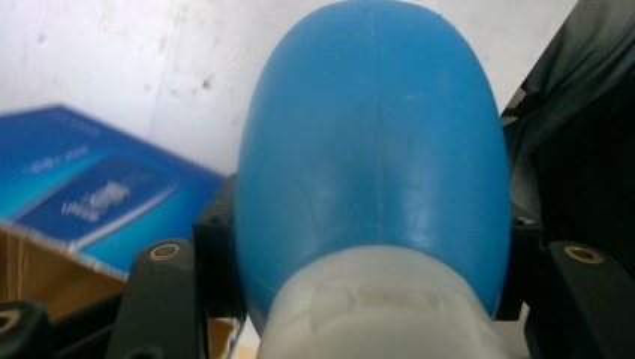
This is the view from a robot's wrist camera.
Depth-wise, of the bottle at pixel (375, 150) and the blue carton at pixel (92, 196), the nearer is the bottle.
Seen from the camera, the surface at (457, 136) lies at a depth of 6.9 centimeters.
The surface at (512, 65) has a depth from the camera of 27.8 centimeters.
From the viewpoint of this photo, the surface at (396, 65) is 7.2 centimeters away.
